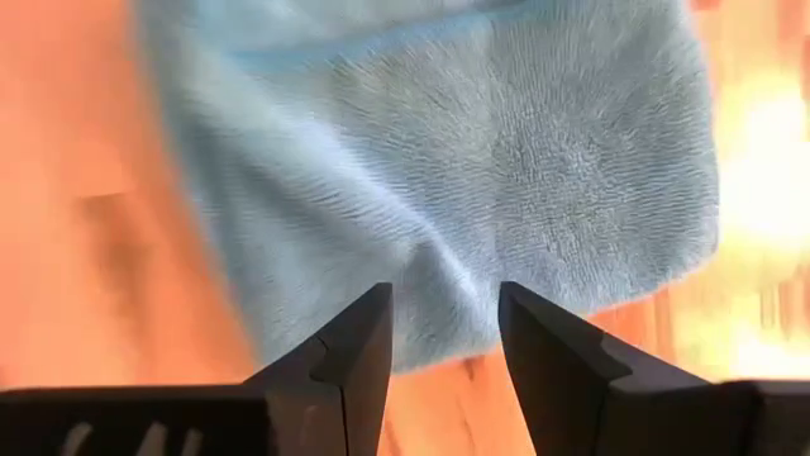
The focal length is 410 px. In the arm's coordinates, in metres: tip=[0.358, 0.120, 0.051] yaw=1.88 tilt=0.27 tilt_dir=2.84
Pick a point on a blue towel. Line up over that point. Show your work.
Blue towel: at (439, 146)
Spot straight below the gripper: (415, 253)
Error right in the picture ~ 0.010 m
Error up in the picture ~ 0.043 m
Picture right, in the arm's axes = (cos(yaw), sin(yaw)) = (cos(1.88), sin(1.88)) = (-0.304, 0.953)
Picture up, in the arm's axes = (-sin(yaw), cos(yaw)) = (-0.953, -0.304)
Move = error right * picture right + error up * picture up = 0.010 * (-0.304, 0.953) + 0.043 * (-0.953, -0.304) = (-0.044, -0.004) m
New position = tip + move = (0.358, 0.120) + (-0.044, -0.004) = (0.314, 0.116) m
Length of the move = sqrt((-0.044)**2 + (-0.004)**2) = 0.044 m
Already lined up (within 0.02 m)? 0.044 >= 0.02, so no
